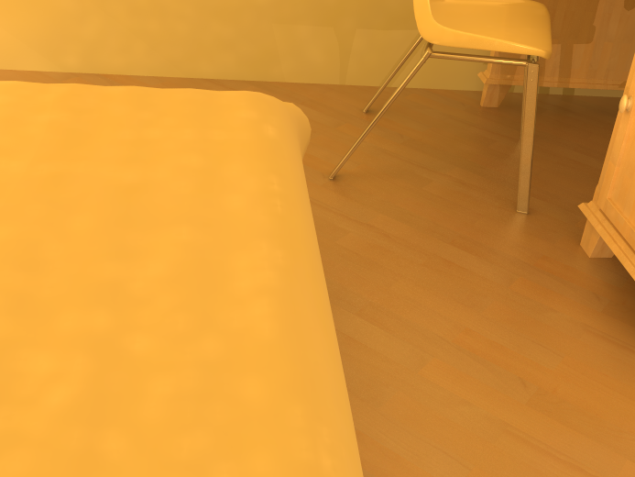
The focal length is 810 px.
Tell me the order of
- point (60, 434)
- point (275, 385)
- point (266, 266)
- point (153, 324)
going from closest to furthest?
point (60, 434) → point (275, 385) → point (153, 324) → point (266, 266)

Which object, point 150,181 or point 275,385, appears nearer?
point 275,385

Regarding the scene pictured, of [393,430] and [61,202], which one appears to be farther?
[393,430]

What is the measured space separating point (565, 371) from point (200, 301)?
35.1 inches

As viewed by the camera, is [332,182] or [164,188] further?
[332,182]

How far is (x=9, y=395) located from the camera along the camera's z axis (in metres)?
0.85

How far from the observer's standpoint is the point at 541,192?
2248 millimetres

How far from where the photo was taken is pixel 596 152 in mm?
2511

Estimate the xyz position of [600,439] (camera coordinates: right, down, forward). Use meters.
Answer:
(0.51, 0.36, 1.44)

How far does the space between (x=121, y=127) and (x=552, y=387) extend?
93cm

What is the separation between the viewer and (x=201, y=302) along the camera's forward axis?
3.28 feet

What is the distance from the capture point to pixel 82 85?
1.54m

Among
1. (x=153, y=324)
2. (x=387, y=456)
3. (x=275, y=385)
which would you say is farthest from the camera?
(x=387, y=456)

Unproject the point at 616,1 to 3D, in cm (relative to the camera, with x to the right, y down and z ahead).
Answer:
(98, -78, 258)

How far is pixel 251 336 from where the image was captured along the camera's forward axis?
0.95 metres

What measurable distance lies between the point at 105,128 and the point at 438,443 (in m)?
0.78

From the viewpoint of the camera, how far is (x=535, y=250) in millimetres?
1979

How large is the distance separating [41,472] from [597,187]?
4.98 ft

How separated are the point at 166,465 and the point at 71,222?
0.46 metres

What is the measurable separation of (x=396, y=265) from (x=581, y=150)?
0.97 meters

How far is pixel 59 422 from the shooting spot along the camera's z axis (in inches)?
32.3

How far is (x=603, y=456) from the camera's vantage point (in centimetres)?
141

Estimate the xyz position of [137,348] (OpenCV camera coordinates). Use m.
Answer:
(-0.20, 0.12, 0.92)
